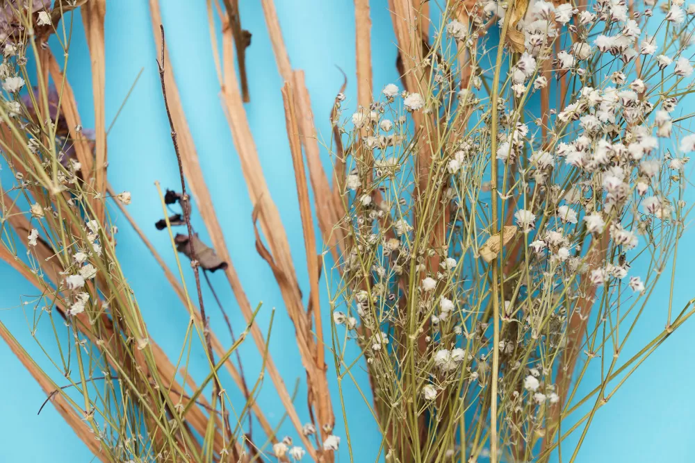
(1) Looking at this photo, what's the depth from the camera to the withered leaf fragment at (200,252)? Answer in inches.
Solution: 12.2 inches.
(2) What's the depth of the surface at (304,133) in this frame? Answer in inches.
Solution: 12.1 inches.
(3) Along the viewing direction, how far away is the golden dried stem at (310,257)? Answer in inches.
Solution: 11.9 inches.
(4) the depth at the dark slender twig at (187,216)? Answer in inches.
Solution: 11.5 inches.
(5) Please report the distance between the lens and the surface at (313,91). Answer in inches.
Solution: 12.5 inches.
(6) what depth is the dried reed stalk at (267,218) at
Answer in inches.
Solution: 12.4 inches.
